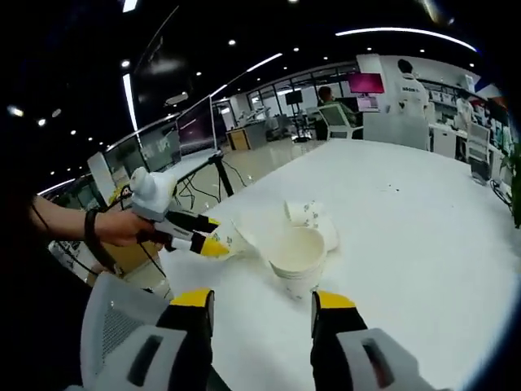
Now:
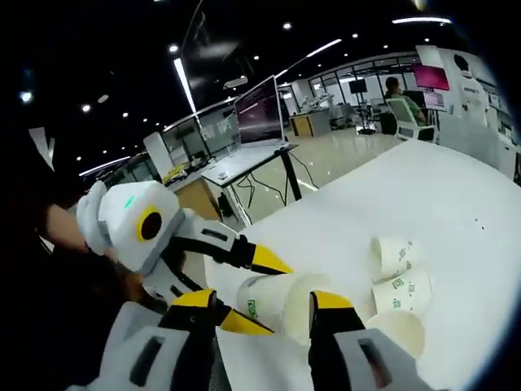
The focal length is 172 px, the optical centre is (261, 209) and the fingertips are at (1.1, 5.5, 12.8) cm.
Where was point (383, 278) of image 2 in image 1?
[293, 225]
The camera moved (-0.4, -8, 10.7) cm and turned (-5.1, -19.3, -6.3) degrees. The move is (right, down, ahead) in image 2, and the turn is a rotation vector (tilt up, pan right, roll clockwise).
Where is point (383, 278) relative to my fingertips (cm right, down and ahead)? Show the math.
Match in image 1: (293, 225)
Lens distortion: too large to triangulate
Depth by eye ≈ 18.6 cm
Right of the camera ≈ 17.5 cm
Down from the camera ≈ 9.9 cm
From the fingertips = (right, down, depth) - fingertips = (17.5, 9.9, 18.6) - (1.1, 5.5, 12.8) = (16.4, 4.4, 5.8) cm
Between the fingers? no
